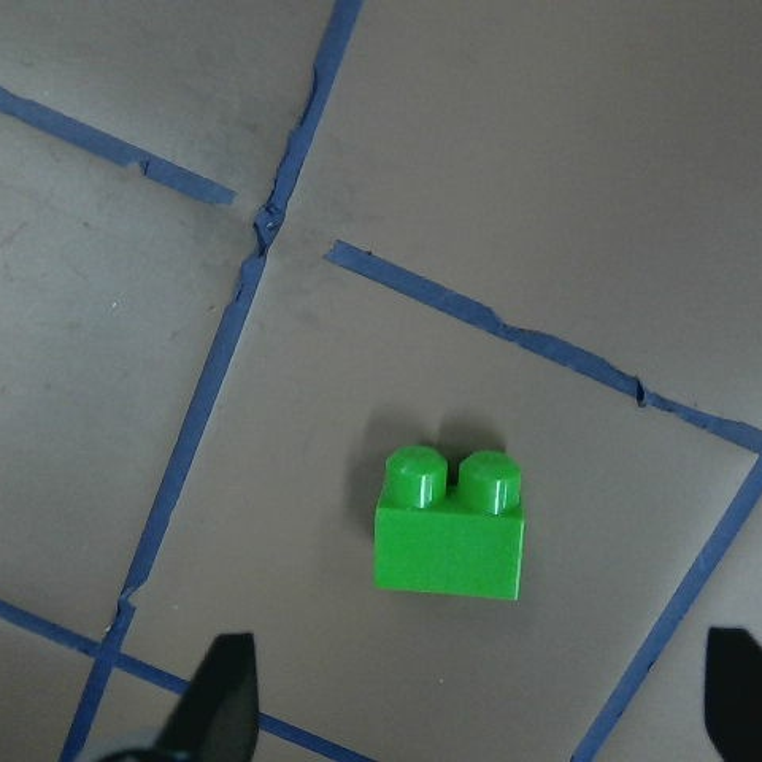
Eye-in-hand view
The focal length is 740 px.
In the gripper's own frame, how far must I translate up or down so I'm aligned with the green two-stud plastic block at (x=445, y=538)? down by 0.023 m
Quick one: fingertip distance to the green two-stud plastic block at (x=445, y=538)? approx. 0.148 m
